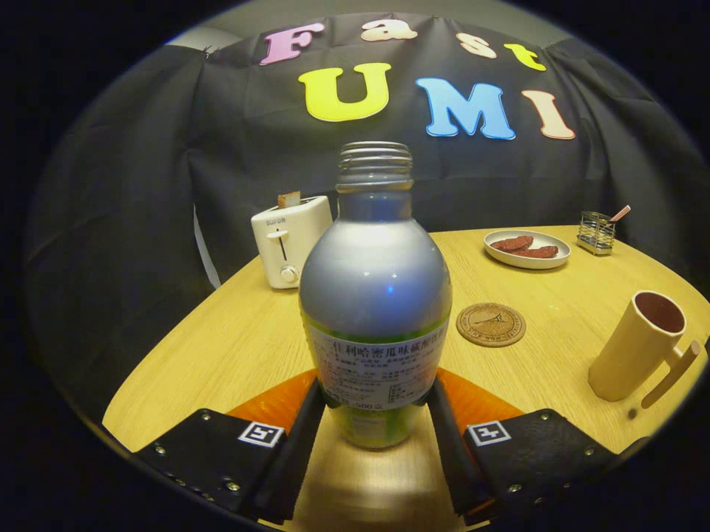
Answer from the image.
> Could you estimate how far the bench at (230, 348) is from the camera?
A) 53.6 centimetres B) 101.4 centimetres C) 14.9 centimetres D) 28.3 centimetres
D
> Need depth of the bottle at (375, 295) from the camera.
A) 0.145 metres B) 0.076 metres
B
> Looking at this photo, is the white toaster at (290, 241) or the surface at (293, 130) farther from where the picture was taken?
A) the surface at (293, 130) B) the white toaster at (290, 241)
A
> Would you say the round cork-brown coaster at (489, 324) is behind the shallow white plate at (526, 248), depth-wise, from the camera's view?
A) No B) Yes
A
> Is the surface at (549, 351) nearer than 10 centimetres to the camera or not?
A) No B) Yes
A
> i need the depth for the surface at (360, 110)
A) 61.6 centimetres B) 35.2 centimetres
A
